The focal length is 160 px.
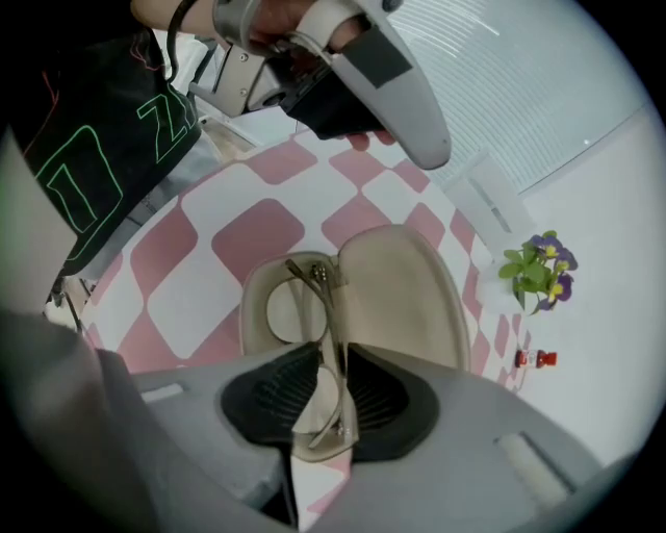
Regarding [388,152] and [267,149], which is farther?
[388,152]

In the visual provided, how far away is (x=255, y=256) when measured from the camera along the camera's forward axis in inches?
5.47

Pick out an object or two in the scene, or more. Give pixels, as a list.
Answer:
- beige glasses case [406,298]
- small red bottle [534,358]

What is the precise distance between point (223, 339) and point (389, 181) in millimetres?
284

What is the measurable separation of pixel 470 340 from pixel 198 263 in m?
0.36

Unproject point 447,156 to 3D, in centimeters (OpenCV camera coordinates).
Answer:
(6.3, -6.1, 6.6)

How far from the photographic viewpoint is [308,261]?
0.495 ft

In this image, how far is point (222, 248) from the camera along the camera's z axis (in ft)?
0.43

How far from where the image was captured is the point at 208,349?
0.11 metres

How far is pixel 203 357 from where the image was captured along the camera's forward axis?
102mm

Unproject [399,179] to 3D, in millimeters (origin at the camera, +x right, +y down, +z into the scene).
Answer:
(103, -140, 224)

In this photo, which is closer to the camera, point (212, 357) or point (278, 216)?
point (212, 357)

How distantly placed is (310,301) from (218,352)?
97mm

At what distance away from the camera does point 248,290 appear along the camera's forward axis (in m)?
0.13

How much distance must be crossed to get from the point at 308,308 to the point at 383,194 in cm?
17.9

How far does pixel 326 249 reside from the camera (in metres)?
0.16

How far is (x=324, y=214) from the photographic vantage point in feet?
0.56

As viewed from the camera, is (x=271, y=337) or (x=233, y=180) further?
(x=233, y=180)
